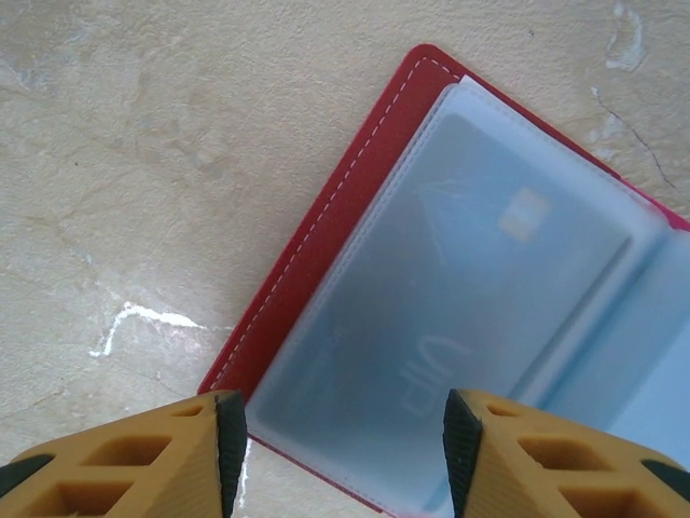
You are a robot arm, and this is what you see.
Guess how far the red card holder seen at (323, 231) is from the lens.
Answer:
4.0 in
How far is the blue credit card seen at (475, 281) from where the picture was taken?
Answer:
3.9 in
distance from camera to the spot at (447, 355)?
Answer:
4.0 in
